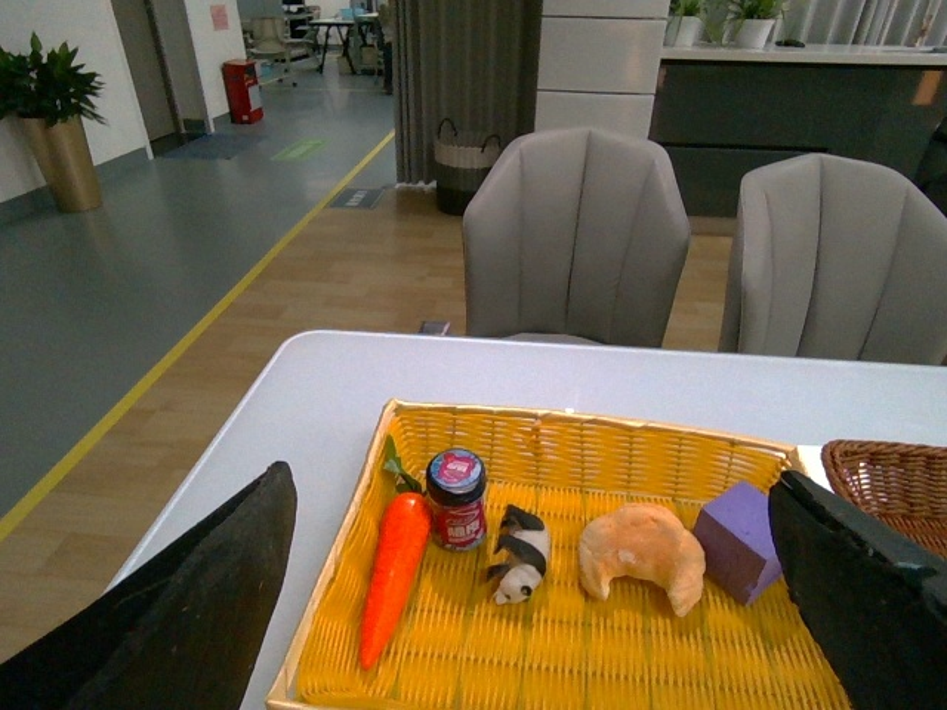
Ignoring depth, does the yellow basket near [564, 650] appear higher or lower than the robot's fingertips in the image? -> Lower
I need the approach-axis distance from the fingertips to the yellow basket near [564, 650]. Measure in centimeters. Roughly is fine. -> 18 cm
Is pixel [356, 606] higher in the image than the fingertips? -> No
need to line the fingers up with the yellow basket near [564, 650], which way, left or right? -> Right
